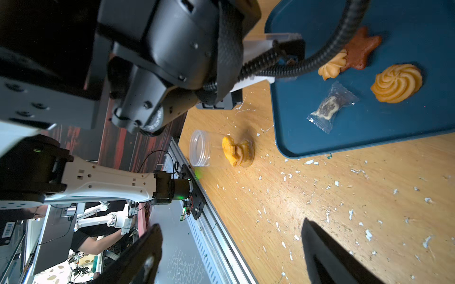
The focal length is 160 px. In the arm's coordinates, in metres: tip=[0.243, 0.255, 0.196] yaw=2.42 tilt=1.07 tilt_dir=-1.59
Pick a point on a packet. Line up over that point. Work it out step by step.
Packet: at (331, 107)
Where the gripper would land: (340, 208)
Gap right in the image: about 0.016 m (as if seen from straight overhead; perspective puts the point's pixel left of the landing spot)
Gap up in the image: about 0.126 m
Image right, in the arm's axes = (cos(yaw), sin(yaw)) = (cos(2.42), sin(2.42)) = (-0.751, 0.661)
Image up, in the arm's axes = (-sin(yaw), cos(yaw)) = (-0.661, -0.751)
Move = gap right * image right + gap up * image up = 0.016 * (-0.751, 0.661) + 0.126 * (-0.661, -0.751) = (-0.095, -0.084) m
New position = tip + move = (0.243, 0.255) + (-0.095, -0.084) = (0.148, 0.171) m
Length of the move = sqrt((-0.095)^2 + (-0.084)^2) = 0.127 m
Lined up to begin with (within 0.02 m)? 0.127 >= 0.02, so no
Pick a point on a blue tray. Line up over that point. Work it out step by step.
Blue tray: at (369, 137)
Where the gripper would land: (340, 208)
Gap right in the image: about 0.046 m
Gap up in the image: about 0.081 m
Image right, in the arm's axes = (cos(yaw), sin(yaw)) = (cos(2.42), sin(2.42)) = (-0.751, 0.661)
Image up, in the arm's axes = (-sin(yaw), cos(yaw)) = (-0.661, -0.751)
Move = gap right * image right + gap up * image up = 0.046 * (-0.751, 0.661) + 0.081 * (-0.661, -0.751) = (-0.088, -0.030) m
New position = tip + move = (0.243, 0.255) + (-0.088, -0.030) = (0.155, 0.225) m
Length of the move = sqrt((-0.088)^2 + (-0.030)^2) = 0.093 m
Lined up to begin with (within 0.02 m)? 0.093 >= 0.02, so no
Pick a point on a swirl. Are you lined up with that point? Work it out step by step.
Swirl: at (396, 83)
Where the gripper would land: (340, 208)
Gap right in the image: about 0.080 m
Gap up in the image: about 0.130 m
Image right, in the arm's axes = (cos(yaw), sin(yaw)) = (cos(2.42), sin(2.42)) = (-0.751, 0.661)
Image up, in the arm's axes = (-sin(yaw), cos(yaw)) = (-0.661, -0.751)
Move = gap right * image right + gap up * image up = 0.080 * (-0.751, 0.661) + 0.130 * (-0.661, -0.751) = (-0.146, -0.045) m
New position = tip + move = (0.243, 0.255) + (-0.146, -0.045) = (0.097, 0.210) m
Length of the move = sqrt((-0.146)^2 + (-0.045)^2) = 0.153 m
Lined up (within 0.02 m)? 0.153 >= 0.02, so no
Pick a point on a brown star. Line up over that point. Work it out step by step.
Brown star: at (359, 49)
Where the gripper would land: (340, 208)
Gap right in the image: about 0.058 m
Gap up in the image: about 0.187 m
Image right, in the arm's axes = (cos(yaw), sin(yaw)) = (cos(2.42), sin(2.42)) = (-0.751, 0.661)
Image up, in the arm's axes = (-sin(yaw), cos(yaw)) = (-0.661, -0.751)
Move = gap right * image right + gap up * image up = 0.058 * (-0.751, 0.661) + 0.187 * (-0.661, -0.751) = (-0.167, -0.102) m
New position = tip + move = (0.243, 0.255) + (-0.167, -0.102) = (0.076, 0.153) m
Length of the move = sqrt((-0.167)^2 + (-0.102)^2) = 0.196 m
Lined up to begin with (within 0.02 m)? 0.196 >= 0.02, so no
